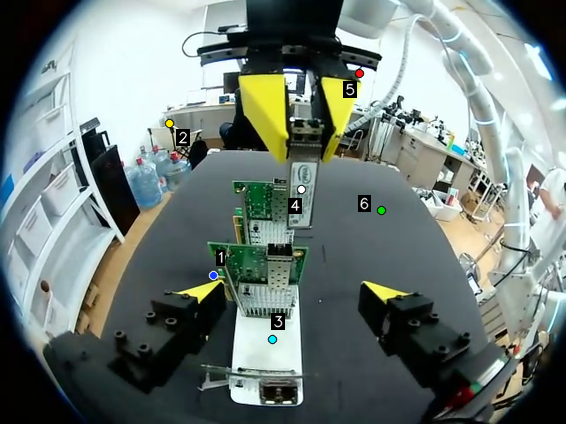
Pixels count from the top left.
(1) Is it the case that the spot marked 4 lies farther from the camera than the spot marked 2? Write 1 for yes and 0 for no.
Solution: 0
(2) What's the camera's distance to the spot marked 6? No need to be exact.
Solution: 41 centimetres.
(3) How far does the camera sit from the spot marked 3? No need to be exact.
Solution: 19 centimetres.
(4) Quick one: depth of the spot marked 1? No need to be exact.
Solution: 25 centimetres.
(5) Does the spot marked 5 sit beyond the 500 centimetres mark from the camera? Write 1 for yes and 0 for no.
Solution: 0
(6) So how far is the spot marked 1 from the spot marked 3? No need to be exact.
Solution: 13 centimetres.
